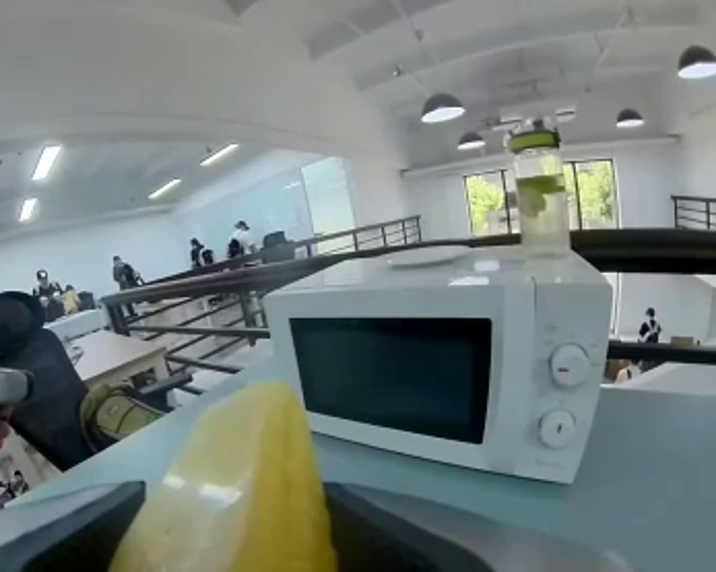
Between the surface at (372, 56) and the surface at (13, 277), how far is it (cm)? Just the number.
704.2
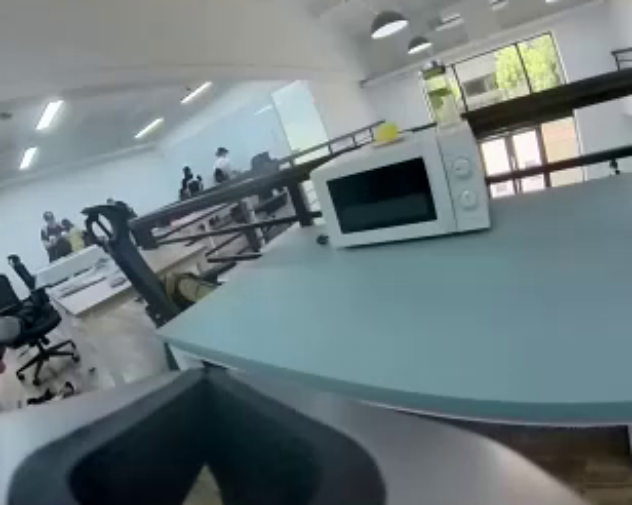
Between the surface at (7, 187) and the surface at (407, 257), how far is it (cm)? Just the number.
670.4
